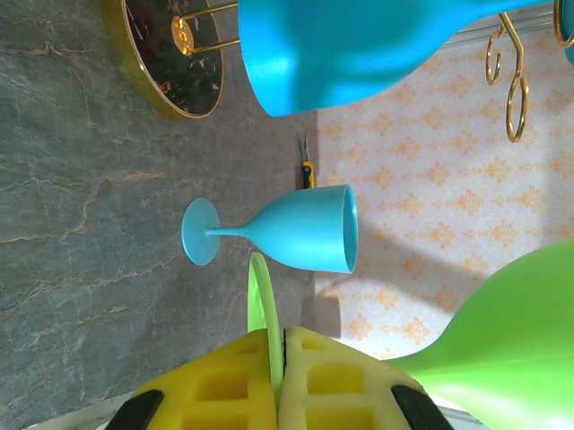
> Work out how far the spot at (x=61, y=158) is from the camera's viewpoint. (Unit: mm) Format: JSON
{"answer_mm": 239}
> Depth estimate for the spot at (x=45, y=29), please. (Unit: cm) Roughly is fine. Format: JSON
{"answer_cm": 23}
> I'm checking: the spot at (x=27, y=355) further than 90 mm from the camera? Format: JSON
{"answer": true}
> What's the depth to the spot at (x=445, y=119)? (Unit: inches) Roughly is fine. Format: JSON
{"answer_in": 33}
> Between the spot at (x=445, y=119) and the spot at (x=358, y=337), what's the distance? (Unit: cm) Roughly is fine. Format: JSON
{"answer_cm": 56}
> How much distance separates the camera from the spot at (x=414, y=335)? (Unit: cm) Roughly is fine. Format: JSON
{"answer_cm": 78}
